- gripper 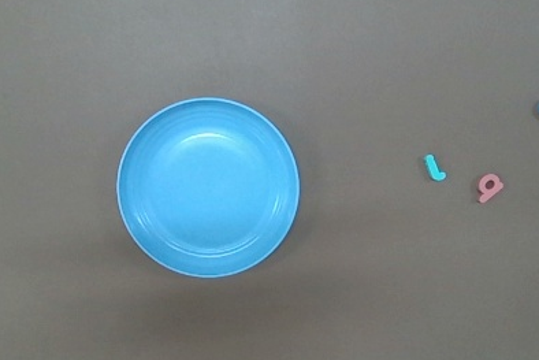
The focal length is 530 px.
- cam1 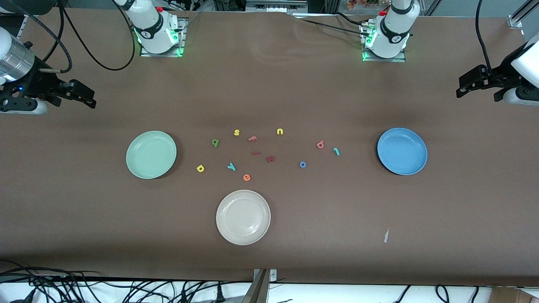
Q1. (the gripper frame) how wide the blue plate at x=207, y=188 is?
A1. Approx. 19.8 cm.

